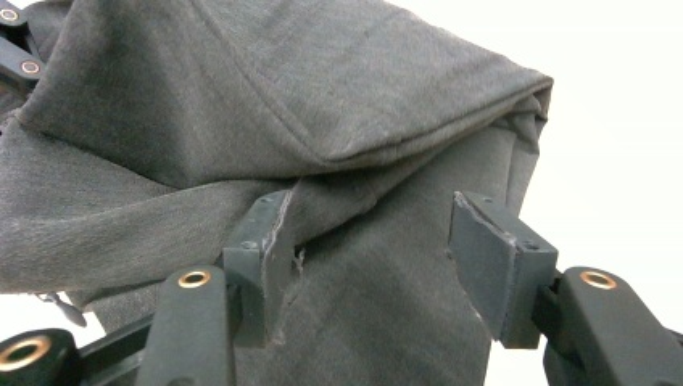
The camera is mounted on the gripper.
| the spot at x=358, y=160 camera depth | 6.0 in |
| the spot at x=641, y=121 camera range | 7.4 in |
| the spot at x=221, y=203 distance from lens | 6.4 in |
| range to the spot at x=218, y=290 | 2.6 in |
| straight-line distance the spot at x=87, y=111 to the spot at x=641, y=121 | 11.5 in |
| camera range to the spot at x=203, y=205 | 6.4 in |
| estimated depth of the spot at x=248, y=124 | 6.6 in |
